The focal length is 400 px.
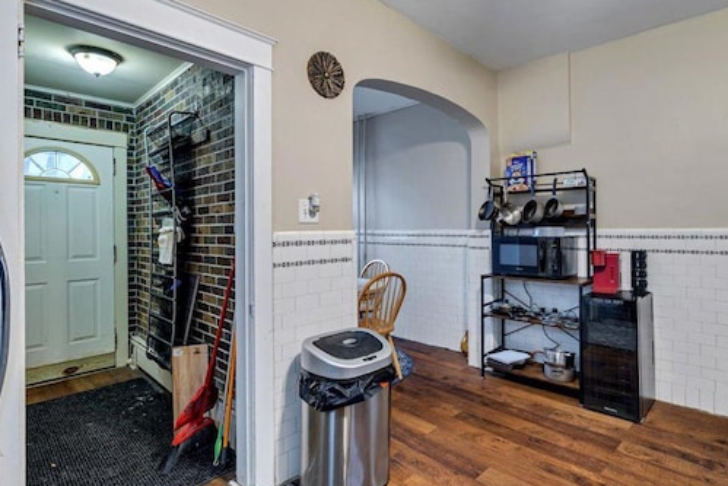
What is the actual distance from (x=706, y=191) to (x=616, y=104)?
87 cm

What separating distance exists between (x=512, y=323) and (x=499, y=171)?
1352mm

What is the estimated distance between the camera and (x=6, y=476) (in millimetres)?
1377

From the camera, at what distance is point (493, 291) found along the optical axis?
3.48 metres

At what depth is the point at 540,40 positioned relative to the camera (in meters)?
2.87

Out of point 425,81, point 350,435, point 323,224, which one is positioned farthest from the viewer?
point 425,81

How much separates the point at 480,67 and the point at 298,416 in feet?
9.71

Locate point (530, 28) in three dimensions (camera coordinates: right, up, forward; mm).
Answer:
(1172, 1503, 2701)

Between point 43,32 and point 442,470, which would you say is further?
point 43,32

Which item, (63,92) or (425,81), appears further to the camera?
(63,92)

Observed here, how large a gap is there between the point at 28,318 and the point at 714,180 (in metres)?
5.29

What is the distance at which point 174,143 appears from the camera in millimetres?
3027

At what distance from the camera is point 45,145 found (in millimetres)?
3516

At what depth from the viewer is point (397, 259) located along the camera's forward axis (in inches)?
180

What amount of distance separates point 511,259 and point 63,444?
3.12m

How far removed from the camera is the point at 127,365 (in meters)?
3.94

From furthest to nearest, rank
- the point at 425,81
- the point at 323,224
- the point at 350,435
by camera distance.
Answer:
1. the point at 425,81
2. the point at 323,224
3. the point at 350,435

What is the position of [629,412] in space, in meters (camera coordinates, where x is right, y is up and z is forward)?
(1.69, -1.07, 2.48)

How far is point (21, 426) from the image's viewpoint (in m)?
1.41

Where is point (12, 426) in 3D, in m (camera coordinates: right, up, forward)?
(-1.12, -0.59, 1.38)

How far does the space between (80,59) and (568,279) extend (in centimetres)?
369

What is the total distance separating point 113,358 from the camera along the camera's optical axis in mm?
3897

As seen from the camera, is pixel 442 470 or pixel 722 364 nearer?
pixel 442 470
